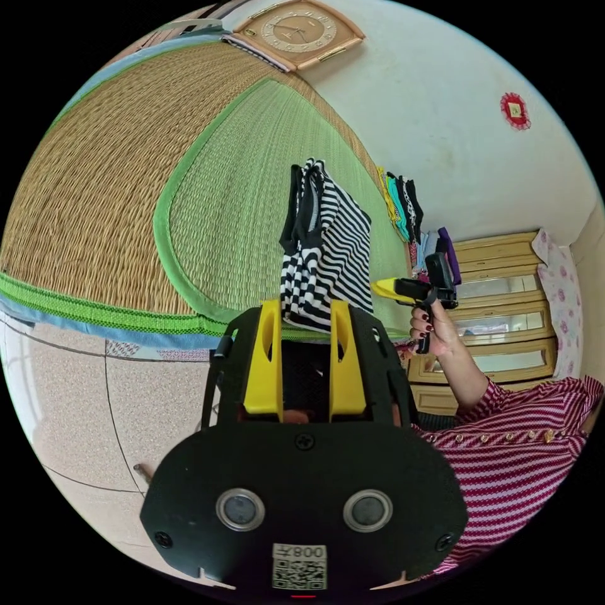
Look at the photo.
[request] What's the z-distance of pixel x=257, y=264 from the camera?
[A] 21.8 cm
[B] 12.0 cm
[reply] A
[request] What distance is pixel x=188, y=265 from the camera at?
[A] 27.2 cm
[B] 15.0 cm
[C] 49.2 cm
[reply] B
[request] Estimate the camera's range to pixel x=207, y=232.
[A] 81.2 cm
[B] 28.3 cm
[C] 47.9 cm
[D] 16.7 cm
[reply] D
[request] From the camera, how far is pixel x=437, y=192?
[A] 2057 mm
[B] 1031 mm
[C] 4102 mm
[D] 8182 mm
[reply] B
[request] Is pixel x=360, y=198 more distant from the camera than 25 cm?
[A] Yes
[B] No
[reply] A
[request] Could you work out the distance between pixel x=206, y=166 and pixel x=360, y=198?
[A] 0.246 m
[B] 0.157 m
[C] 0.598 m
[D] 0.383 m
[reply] C
